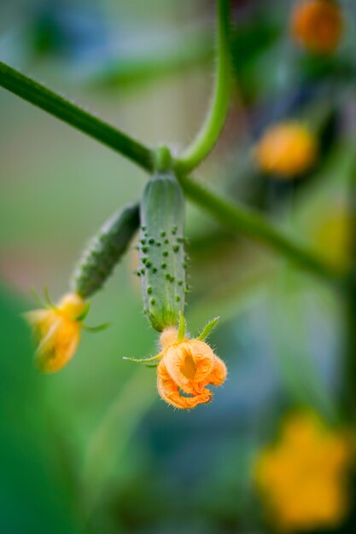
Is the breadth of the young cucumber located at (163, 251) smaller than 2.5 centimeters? Yes.
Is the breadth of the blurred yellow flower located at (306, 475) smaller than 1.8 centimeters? No.
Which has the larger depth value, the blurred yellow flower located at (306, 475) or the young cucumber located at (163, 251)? blurred yellow flower
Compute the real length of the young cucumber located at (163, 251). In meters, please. 0.040
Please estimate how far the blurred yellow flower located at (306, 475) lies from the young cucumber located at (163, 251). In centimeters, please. 19.0
